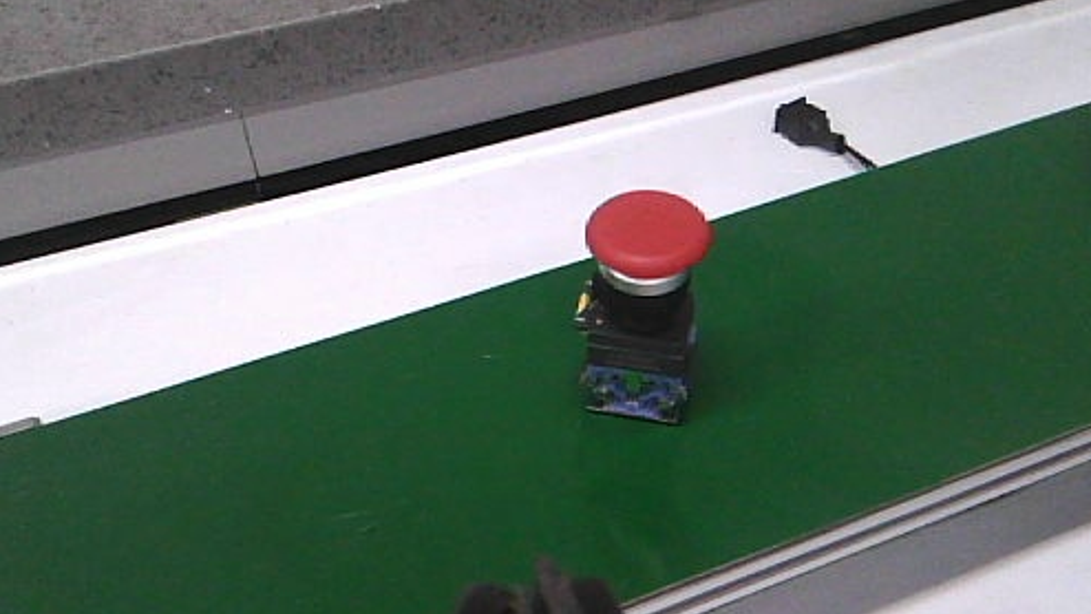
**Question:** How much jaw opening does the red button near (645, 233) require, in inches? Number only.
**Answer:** 1.4

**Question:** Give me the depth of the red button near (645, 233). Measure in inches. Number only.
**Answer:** 12.3

